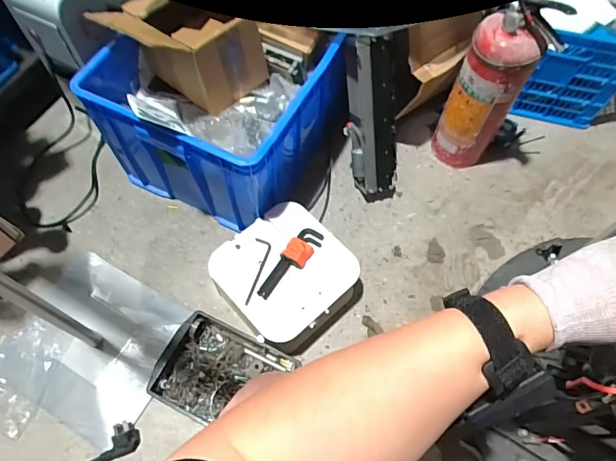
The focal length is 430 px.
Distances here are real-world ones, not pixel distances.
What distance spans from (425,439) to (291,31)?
85.4cm

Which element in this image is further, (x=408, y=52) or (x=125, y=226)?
(x=125, y=226)

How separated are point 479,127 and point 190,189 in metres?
0.675

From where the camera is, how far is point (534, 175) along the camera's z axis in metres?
1.111

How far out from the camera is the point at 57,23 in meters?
0.870

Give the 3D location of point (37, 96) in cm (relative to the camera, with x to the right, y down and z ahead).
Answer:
(-71.4, -35.4, 113.5)

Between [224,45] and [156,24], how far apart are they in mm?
177

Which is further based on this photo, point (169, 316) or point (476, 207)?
point (476, 207)

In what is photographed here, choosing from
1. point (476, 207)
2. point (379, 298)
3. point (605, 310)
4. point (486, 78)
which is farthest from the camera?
point (476, 207)

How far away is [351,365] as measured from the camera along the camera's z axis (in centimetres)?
28.9

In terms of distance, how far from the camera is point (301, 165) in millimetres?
1016

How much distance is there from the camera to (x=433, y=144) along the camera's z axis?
1111 millimetres

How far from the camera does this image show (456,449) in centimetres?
80.6

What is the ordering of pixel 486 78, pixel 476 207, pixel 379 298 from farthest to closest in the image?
pixel 476 207 → pixel 379 298 → pixel 486 78

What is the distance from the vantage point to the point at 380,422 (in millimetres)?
268

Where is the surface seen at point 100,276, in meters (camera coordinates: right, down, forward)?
(-0.462, 0.104, 0.956)

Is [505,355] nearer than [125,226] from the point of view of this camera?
Yes

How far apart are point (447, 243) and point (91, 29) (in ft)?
3.070

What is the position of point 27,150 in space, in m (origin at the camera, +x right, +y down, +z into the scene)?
(-0.729, -0.207, 1.114)

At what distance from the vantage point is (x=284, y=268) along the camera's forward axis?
858mm

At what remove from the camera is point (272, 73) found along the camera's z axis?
2.944 ft

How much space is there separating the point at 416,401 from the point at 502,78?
0.760 metres

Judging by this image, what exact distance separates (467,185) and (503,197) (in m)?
0.089
